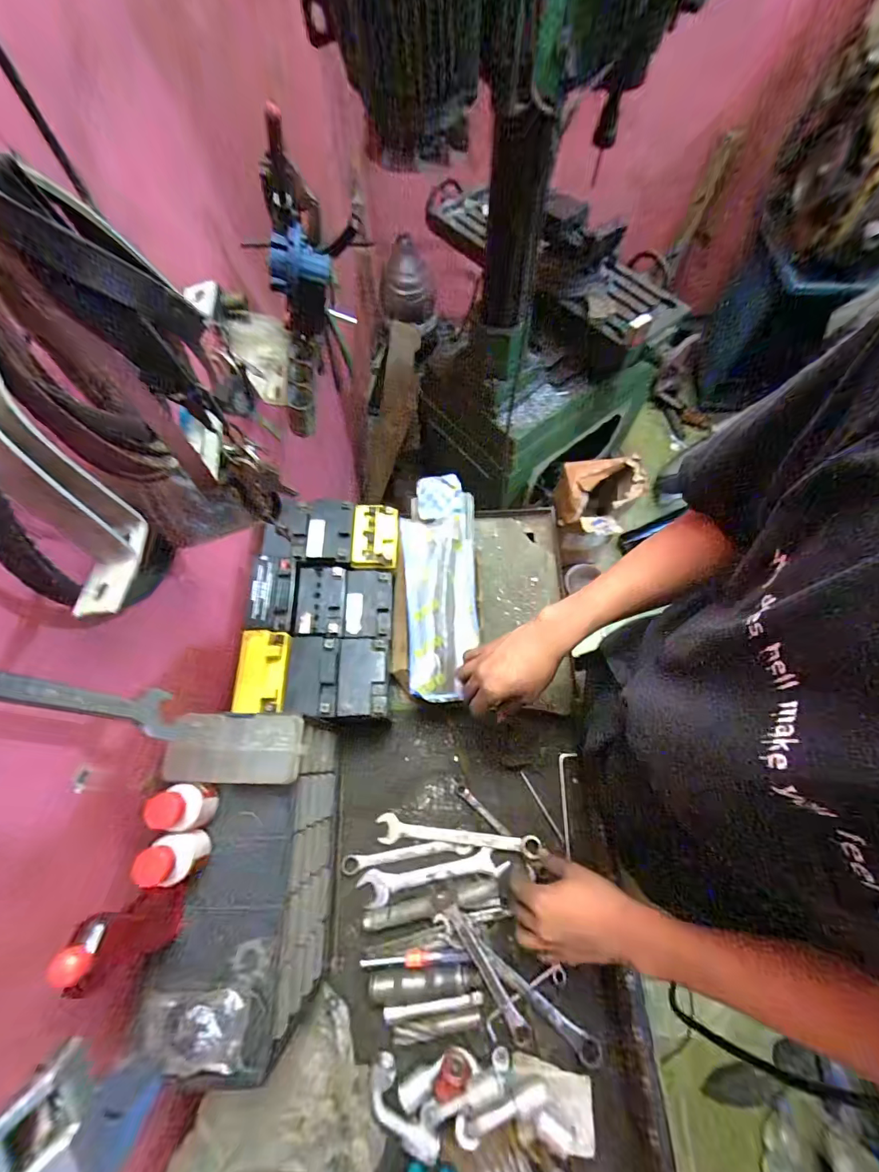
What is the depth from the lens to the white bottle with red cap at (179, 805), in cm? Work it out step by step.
Opposite edges: (142, 808), (217, 807)
Physical size parallel to the image plane: about 7.0 cm
Apparent size = sqrt((217 - 142)^2 + (808 - 807)^2) = 75 px
Focal length: about 430 px
Depth = focal length * physical size / apparent size = 430 * 7.0 / 75 = 40.1 cm
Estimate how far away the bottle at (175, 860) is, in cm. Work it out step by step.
Opposite edges: (135, 886), (206, 832)
Physical size parallel to the image plane: about 8.1 cm
Apparent size = sqrt((206 - 135)^2 + (886 - 832)^2) = 89 px
Depth = focal length * physical size / apparent size = 430 * 8.1 / 89 = 39.1 cm
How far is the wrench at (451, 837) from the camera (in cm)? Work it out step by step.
Opposite edges: (379, 837), (548, 853)
Physical size parallel to the image plane: about 23.6 cm
Apparent size = sqrt((548 - 379)^2 + (853 - 837)^2) = 170 px
Depth = focal length * physical size / apparent size = 430 * 23.6 / 170 = 59.7 cm
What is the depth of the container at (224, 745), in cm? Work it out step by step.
Opposite edges: (164, 748), (303, 751)
Physical size parallel to the image plane: about 14.4 cm
Apparent size = sqrt((303 - 164)^2 + (751 - 748)^2) = 139 px
Depth = focal length * physical size / apparent size = 430 * 14.4 / 139 = 44.5 cm
